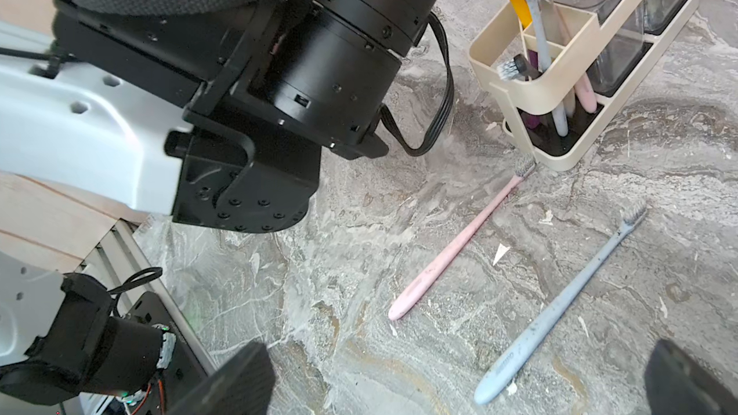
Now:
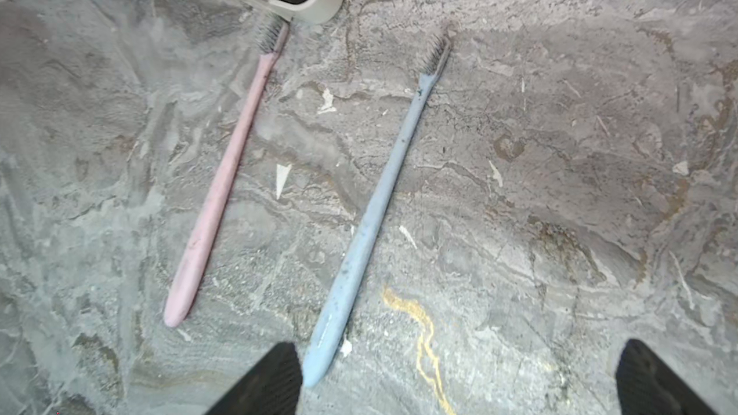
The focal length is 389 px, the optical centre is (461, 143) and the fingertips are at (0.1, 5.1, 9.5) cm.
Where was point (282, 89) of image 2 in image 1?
[518, 200]
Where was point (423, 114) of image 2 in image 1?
[616, 249]
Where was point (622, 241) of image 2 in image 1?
out of view
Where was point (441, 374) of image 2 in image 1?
out of view
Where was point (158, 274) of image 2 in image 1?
[391, 282]
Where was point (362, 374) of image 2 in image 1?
[518, 414]
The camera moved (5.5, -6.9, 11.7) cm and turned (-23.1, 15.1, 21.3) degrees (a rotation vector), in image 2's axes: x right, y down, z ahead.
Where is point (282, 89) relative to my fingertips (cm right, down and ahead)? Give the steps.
Same point in image 1: (518, 200)
Lens distortion: small
Without the rotation = (518, 200) rotated by (23.1, -15.1, -21.3) degrees = (403, 37)
Parallax in x = 403 - 282 = 121 px
Pixels from centre = 403 - 461 = -58 px
Depth = (focal length * move right - pixels from centre * move ahead) / parallax = (389 * 5.5 - (-58) * 11.7) / 121 = (2139.5 - (-678.6)) / 121 = 2818.1 / 121 = 23.3 cm
Right of the camera: about -10.7 cm
Down from the camera: about -3.0 cm
Offset = (right, down, depth) - fingertips = (-10.7, -3.0, 23.3) - (0.1, 5.1, 9.5) = (-10.8, -8.1, 13.8) cm
Would the fingertips close on that exact spot? no
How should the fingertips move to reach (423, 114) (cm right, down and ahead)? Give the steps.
Same point in image 1: (616, 249)
Lens distortion: small
Without the rotation = (616, 249) rotated by (23.1, -15.1, -21.3) degrees = (504, 49)
Parallax in x = 504 - 423 = 81 px
Pixels from centre = 504 - 461 = 43 px
Depth = (focal length * move right - pixels from centre * move ahead) / parallax = (389 * 5.5 - 43 * 11.7) / 81 = (2139.5 - 503.1) / 81 = 1636.4 / 81 = 20.2 cm
Right of the camera = (x - centre x) * depth / focal length = (423 - 461) * 20.2 / 389 = -2.0 cm
Down from the camera = (y - centre y) * depth / focal length = (114 - 143) * 20.2 / 389 = -1.5 cm
Offset = (right, down, depth) - fingertips = (-2.0, -1.5, 20.2) - (0.1, 5.1, 9.5) = (-2.1, -6.6, 10.7) cm
Would the fingertips close on that exact spot? no
